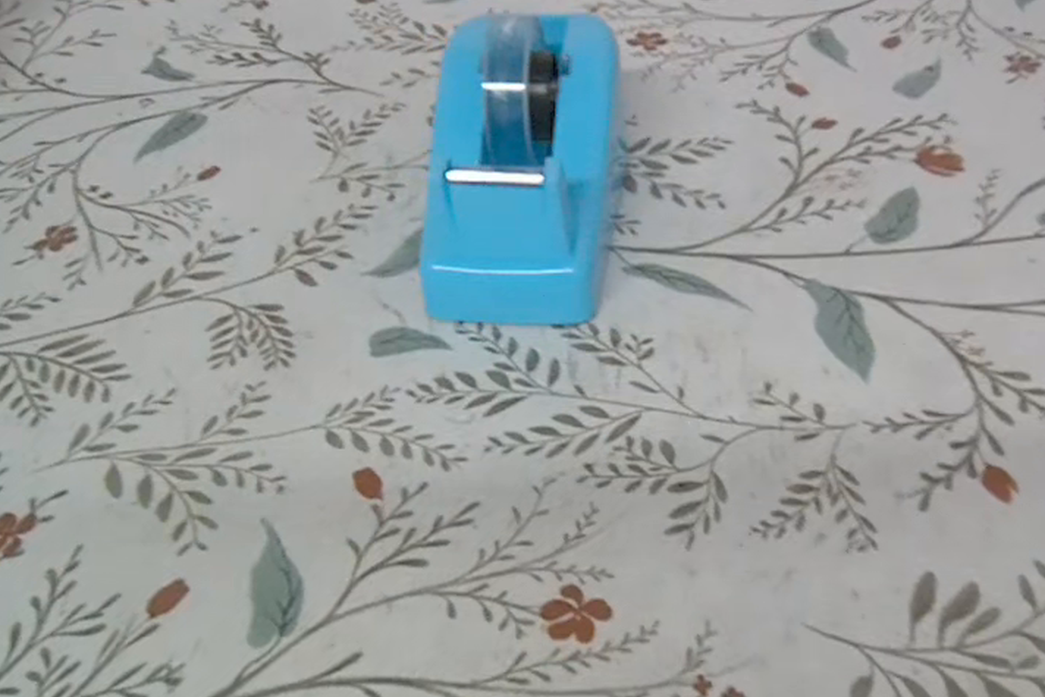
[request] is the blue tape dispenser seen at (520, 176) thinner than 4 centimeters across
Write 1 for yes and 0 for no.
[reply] 0
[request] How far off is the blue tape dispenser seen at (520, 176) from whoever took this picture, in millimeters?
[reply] 259 millimeters
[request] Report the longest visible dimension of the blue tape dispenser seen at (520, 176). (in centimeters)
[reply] 9.0 centimeters
